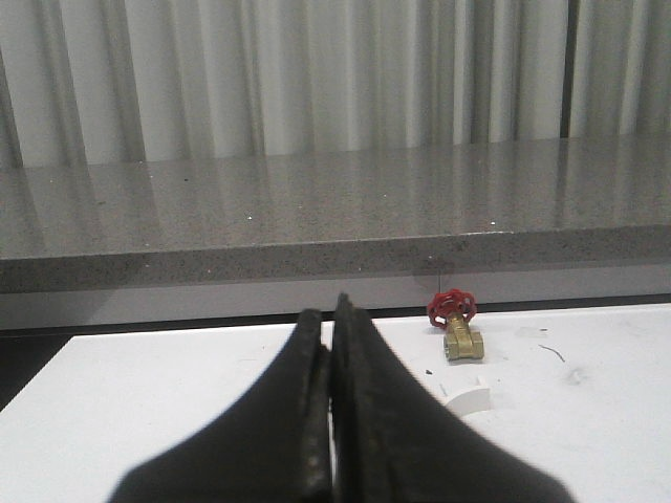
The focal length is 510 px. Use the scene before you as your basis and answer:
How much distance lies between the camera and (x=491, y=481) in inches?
2.33

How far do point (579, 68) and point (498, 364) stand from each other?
0.880 meters

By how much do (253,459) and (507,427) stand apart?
1.279ft

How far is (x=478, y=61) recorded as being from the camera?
114.1 cm

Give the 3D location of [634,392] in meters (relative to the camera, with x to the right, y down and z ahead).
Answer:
(0.248, 0.137, 0.431)

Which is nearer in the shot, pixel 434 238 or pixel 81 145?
pixel 434 238

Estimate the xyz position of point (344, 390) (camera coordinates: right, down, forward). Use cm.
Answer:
(0.1, 3.0, 9.4)

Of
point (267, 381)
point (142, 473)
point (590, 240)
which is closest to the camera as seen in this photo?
point (142, 473)

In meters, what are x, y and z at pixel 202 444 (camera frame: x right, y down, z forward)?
(-0.017, 0.028, 0.066)

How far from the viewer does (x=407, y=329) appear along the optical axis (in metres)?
0.556

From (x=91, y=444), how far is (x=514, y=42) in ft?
3.542

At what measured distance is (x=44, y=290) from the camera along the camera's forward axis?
22.99 inches

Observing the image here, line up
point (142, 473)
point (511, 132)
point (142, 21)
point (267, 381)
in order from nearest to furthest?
point (142, 473), point (267, 381), point (142, 21), point (511, 132)

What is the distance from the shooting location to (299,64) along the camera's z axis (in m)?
1.144

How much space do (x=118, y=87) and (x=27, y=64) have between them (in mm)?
188

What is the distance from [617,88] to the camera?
1148 mm

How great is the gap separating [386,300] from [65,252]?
367 millimetres

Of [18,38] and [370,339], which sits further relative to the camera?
[18,38]

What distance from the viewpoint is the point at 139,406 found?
1.492 feet

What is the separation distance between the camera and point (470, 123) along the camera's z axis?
1173mm

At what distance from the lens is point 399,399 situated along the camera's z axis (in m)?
0.079

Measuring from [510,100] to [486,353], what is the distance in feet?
2.635

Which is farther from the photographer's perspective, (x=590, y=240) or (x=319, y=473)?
(x=590, y=240)
